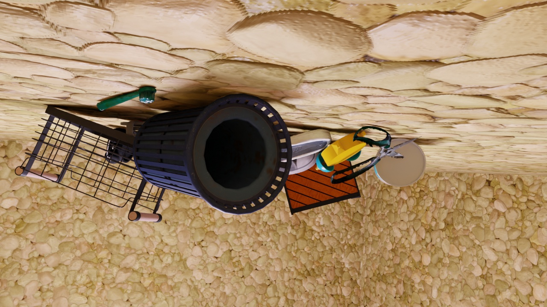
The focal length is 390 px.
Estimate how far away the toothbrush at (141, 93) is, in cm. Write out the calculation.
Edges: (96, 103), (155, 94)
True size across the line of sight ≈ 7.8 cm
Size in pixels = √((155 − 96)² + (103 − 94)²) = 60 px
Depth = focal length × true size ÷ size in pixels = 390 × 7.8 ÷ 60 = 50.7 cm
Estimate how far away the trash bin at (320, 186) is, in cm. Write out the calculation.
Edges: (286, 196), (355, 179)
True size across the line of sight ≈ 18.5 cm
Size in pixels = √((355 − 286)² + (196 − 179)²) = 71 px
Depth = focal length × true size ÷ size in pixels = 390 × 18.5 ÷ 71 = 101.6 cm
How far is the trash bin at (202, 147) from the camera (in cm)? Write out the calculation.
Edges: (133, 154), (292, 154)
True size across the line of sight ≈ 22.4 cm
Size in pixels = 292 − 133 = 159 px
Depth = focal length × true size ÷ size in pixels = 390 × 22.4 ÷ 159 = 54.9 cm
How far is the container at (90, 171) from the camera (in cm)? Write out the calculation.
Edges: (22, 162), (162, 219)
True size across the line of sight ≈ 27.6 cm
Size in pixels = √((162 − 22)² + (219 − 162)²) = 151 px
Depth = focal length × true size ÷ size in pixels = 390 × 27.6 ÷ 151 = 71.3 cm
